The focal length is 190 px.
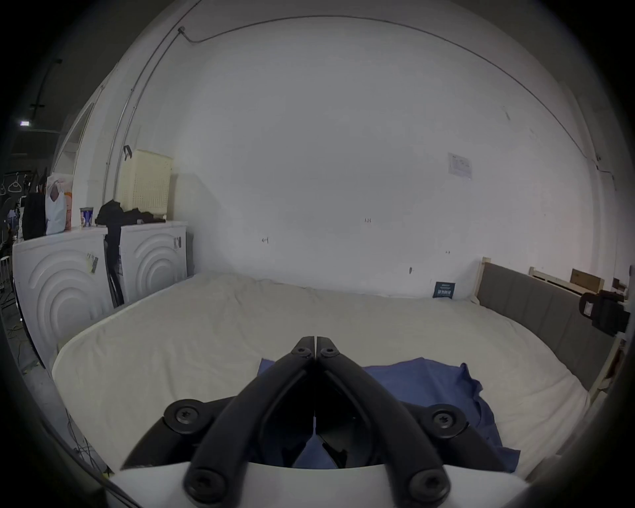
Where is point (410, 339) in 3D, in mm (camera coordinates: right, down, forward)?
(368, 335, 638)

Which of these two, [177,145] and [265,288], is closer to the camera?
[265,288]

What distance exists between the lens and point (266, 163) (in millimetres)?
1142

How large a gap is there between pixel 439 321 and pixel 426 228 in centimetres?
61.9

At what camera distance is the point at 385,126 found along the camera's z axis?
3.365 feet

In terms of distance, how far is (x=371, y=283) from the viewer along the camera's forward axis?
47.15 inches

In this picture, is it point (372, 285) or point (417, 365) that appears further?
point (372, 285)

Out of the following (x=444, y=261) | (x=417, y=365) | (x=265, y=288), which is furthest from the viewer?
(x=444, y=261)

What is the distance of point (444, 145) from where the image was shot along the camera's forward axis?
99.7 cm

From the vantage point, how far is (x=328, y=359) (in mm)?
81

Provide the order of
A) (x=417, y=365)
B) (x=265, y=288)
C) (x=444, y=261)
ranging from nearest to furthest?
(x=417, y=365), (x=265, y=288), (x=444, y=261)

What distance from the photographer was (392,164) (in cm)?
106.9

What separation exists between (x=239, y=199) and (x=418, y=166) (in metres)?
1.234

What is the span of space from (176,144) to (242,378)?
1856 mm

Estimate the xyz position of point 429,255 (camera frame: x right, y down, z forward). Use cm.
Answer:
(75.5, 0.5, 113.7)

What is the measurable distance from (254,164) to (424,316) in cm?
139.7

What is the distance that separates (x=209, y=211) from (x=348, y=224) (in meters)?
1.005

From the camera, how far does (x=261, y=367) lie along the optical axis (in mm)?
445

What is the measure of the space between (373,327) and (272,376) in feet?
2.486

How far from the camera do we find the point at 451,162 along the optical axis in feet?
3.325

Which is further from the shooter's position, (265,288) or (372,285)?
(372,285)

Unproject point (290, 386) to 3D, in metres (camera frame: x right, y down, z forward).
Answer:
(-0.011, 0.054, 0.064)

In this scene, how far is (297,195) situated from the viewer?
3.801 ft
